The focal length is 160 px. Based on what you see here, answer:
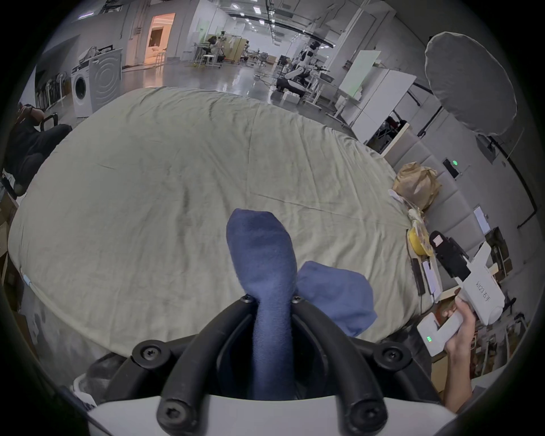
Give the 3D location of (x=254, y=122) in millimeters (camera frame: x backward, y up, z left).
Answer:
(-726, 488, 94)

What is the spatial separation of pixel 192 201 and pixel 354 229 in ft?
1.497

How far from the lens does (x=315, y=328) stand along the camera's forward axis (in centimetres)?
6.5

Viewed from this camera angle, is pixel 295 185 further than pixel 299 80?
No

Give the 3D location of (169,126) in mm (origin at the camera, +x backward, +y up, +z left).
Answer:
(-535, 400, 448)

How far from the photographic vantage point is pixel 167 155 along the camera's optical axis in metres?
0.421

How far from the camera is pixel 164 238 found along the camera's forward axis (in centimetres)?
27.6

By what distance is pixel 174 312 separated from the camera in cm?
21.1

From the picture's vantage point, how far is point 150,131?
19.19 inches

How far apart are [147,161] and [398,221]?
976 millimetres

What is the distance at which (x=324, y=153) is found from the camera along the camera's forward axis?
2.356 feet

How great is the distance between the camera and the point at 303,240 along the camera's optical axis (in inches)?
14.62

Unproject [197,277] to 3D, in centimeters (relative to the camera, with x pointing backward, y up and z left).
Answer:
(-25.7, -10.5, 13.3)

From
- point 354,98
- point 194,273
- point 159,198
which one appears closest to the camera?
point 194,273

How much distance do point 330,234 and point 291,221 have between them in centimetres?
11.3

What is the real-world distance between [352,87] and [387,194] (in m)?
3.794

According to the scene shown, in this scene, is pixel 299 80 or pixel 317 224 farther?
pixel 299 80

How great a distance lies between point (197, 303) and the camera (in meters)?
0.233

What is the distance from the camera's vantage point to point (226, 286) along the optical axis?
265 mm

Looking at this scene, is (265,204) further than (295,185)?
No

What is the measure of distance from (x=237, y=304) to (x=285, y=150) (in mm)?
634

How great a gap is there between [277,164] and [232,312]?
520mm

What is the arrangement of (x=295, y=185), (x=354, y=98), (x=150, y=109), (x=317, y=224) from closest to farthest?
(x=317, y=224), (x=295, y=185), (x=150, y=109), (x=354, y=98)
